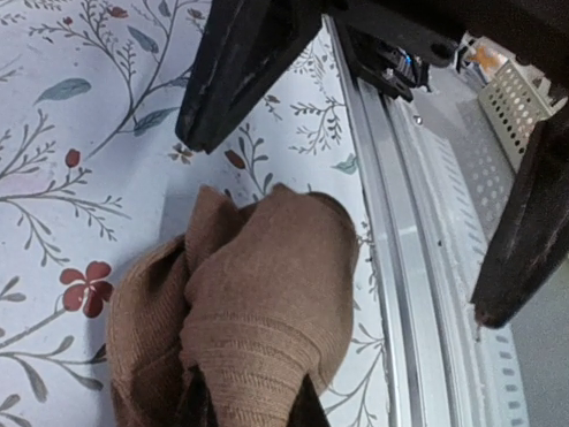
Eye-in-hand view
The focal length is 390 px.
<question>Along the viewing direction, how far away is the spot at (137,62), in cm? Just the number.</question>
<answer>16.6</answer>
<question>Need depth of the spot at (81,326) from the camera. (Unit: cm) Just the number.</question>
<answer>9.7</answer>
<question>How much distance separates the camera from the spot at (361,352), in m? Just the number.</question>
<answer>0.151</answer>
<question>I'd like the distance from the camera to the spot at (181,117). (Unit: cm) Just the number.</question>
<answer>9.3</answer>
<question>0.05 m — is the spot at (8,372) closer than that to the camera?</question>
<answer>no</answer>
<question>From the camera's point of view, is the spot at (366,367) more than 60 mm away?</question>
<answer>yes</answer>
